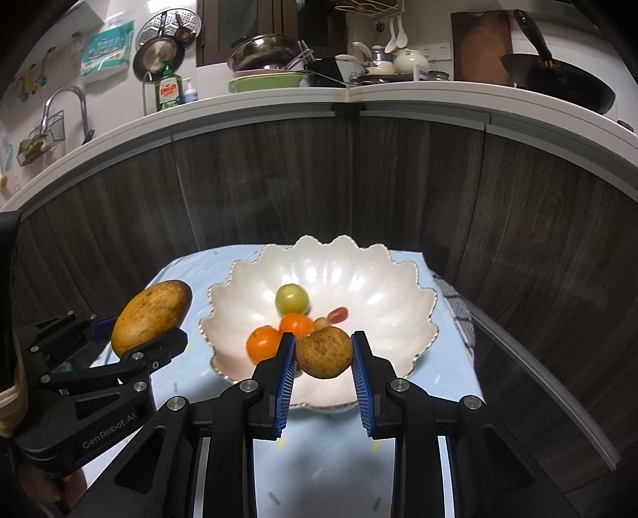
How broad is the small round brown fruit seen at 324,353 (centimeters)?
Approx. 2.6 cm.
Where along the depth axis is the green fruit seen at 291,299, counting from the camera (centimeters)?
Approx. 32.0 cm.
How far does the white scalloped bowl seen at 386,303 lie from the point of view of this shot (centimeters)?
Approx. 33.8 cm.
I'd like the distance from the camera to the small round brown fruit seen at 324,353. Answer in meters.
Approx. 0.103 m.
